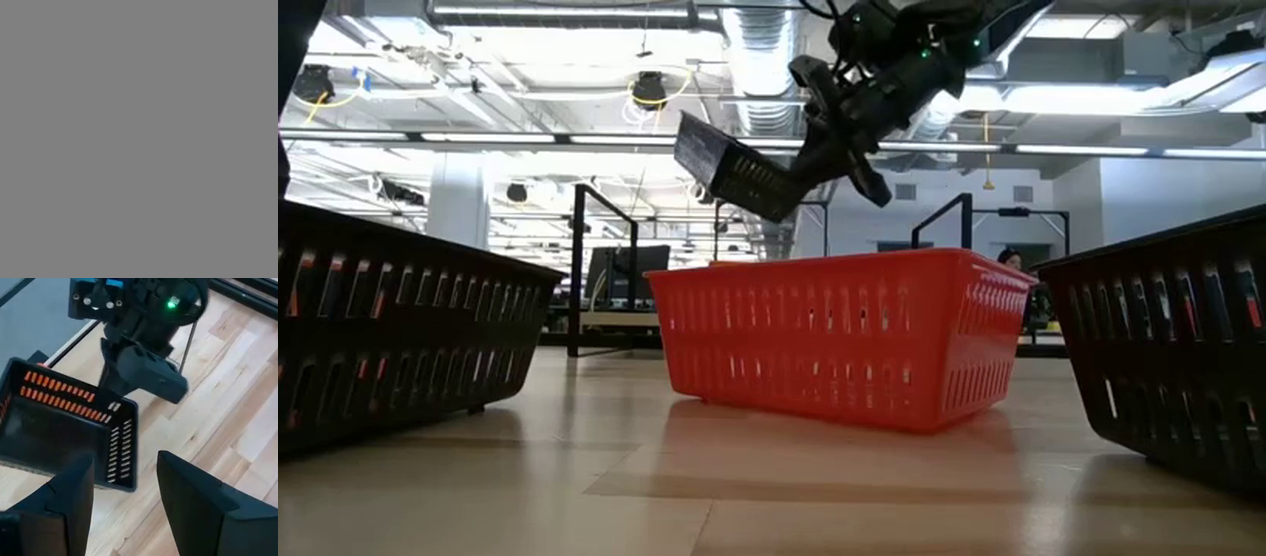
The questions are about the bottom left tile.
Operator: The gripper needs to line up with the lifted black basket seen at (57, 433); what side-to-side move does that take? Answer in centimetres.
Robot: 6.4 centimetres to the left
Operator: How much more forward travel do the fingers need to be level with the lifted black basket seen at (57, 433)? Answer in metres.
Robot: Around 0.180 metres
